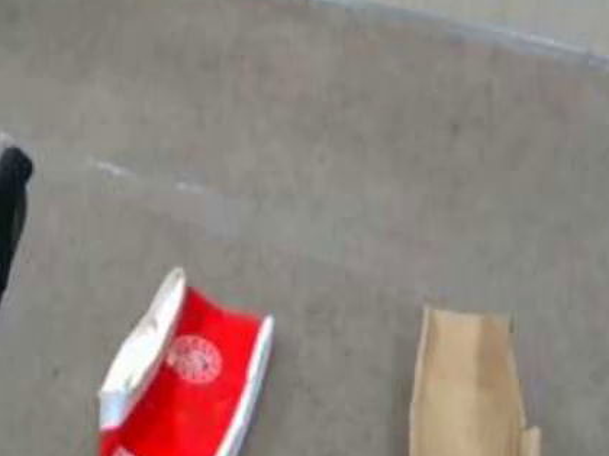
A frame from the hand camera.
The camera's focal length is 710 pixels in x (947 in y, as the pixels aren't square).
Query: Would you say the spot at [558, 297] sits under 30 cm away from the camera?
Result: No
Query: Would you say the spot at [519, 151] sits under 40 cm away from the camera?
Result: No
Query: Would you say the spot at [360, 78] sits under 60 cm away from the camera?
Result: No
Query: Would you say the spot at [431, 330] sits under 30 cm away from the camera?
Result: No
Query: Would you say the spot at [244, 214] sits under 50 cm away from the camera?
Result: No
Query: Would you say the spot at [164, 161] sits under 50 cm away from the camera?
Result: No
